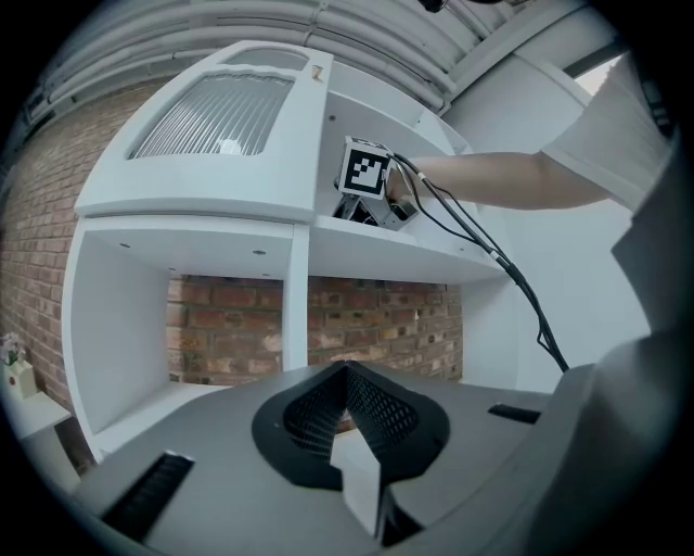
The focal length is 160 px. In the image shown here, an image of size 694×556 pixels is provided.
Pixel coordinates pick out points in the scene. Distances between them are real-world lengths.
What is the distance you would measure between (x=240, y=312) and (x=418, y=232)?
0.58 metres

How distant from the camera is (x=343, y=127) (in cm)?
30.1

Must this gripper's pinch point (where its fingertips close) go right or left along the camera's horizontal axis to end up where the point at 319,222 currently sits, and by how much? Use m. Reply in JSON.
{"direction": "left", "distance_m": 0.036}

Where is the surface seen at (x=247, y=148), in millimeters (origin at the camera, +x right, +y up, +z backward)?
(-101, 134, -126)

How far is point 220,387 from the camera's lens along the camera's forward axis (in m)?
0.26

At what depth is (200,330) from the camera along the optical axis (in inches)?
12.70

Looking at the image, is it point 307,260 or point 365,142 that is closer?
point 307,260

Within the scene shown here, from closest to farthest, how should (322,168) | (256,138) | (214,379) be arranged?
(256,138), (214,379), (322,168)

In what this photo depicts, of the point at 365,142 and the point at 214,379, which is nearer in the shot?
the point at 365,142

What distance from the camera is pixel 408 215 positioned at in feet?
0.84

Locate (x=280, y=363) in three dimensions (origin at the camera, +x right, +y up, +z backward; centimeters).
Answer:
(-17.6, -22.6, -38.9)

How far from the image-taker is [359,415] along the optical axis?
8.5 cm

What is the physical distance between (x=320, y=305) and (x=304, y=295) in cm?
33.2

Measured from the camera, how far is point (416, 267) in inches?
13.19

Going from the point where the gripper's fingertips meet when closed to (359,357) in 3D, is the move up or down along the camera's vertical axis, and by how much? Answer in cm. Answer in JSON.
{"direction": "down", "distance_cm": 19.8}

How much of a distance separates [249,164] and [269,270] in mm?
175

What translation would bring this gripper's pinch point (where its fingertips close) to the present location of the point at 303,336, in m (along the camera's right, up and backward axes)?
(-0.045, 0.004, -0.022)

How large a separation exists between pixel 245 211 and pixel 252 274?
19.3cm

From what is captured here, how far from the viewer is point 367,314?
20.53 inches

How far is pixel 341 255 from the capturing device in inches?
10.00

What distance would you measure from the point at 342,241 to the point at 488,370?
76.0cm

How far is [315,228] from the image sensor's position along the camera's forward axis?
0.16 m

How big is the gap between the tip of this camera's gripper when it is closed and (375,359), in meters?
0.46

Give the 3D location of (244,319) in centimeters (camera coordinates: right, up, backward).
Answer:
(-26.1, -10.6, -37.4)

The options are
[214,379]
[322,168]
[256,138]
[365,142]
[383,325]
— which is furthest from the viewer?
[383,325]

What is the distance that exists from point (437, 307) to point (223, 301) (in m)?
0.79

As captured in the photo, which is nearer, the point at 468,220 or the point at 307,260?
the point at 307,260
